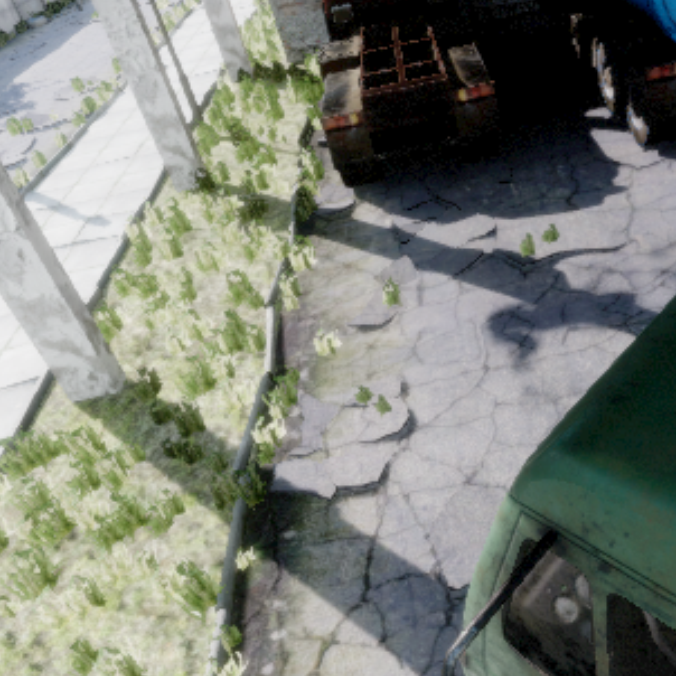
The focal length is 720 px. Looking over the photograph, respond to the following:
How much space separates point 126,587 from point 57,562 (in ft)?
2.96

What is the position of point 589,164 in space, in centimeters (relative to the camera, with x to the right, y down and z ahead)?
(407, -279, 1085)

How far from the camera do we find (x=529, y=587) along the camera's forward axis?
2703mm

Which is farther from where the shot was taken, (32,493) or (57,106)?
(57,106)

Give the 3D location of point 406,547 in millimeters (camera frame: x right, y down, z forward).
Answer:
(632, 1781, 6234)

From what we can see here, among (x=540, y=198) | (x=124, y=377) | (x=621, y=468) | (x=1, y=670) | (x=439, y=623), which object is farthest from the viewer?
(x=540, y=198)

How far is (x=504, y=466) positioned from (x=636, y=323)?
8.02ft

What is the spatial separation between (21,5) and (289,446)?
36.9 metres

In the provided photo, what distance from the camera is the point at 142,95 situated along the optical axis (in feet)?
43.4

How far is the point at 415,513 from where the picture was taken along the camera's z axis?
648cm

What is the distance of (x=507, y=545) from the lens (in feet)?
6.94

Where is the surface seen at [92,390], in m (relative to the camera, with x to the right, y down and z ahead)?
(-2.84, 0.60, 9.37)

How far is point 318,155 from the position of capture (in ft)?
46.1

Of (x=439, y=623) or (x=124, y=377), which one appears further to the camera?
(x=124, y=377)

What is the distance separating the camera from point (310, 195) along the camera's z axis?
38.7 feet

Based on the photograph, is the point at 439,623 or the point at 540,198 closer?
the point at 439,623

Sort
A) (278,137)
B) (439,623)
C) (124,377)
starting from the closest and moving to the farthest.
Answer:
1. (439,623)
2. (124,377)
3. (278,137)

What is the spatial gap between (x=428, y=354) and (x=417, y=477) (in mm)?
1823

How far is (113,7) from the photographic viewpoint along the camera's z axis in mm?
12375

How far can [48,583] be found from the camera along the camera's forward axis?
6.61 metres

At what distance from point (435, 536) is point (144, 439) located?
149 inches

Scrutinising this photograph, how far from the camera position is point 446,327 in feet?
27.9

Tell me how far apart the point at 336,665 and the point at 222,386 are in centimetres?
342
